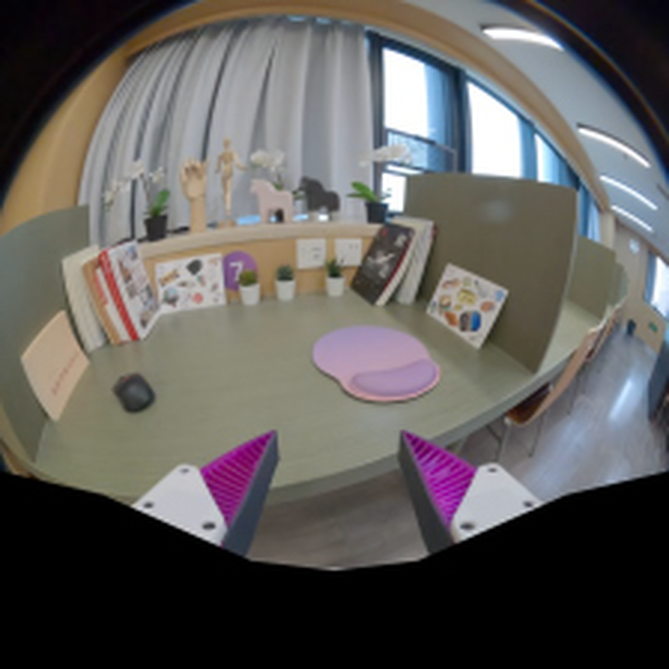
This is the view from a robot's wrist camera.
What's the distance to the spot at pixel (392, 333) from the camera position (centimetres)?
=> 57.7 cm
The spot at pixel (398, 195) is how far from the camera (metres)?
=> 1.340 m
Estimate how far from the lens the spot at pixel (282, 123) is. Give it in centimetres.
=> 84.0 cm
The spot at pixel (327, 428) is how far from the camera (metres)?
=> 0.340 m
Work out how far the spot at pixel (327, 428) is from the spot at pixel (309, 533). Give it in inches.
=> 30.3 in
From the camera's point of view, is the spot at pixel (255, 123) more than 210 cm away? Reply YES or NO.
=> NO
